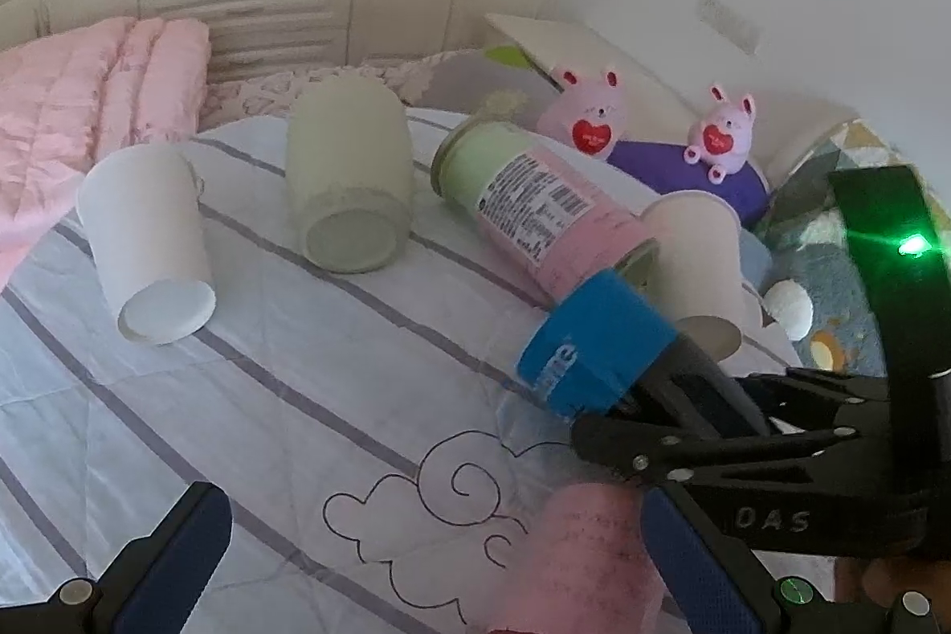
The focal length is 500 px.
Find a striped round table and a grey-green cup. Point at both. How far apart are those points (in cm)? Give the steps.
Striped round table: at (283, 376), depth ≈ 22.8 cm
Grey-green cup: at (348, 182), depth ≈ 23.3 cm
Offset across the image ≈ 9.9 cm
Depth offset = 23.3 - 22.8 = 0.5 cm
Distance = √(offset across the image² + depth offset²) = √(9.9² + 0.5²) = 9.9 cm
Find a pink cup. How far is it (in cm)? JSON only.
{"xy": [572, 603], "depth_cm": 13.2}
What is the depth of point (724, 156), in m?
0.693
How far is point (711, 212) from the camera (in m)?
0.257
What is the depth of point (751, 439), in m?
0.132
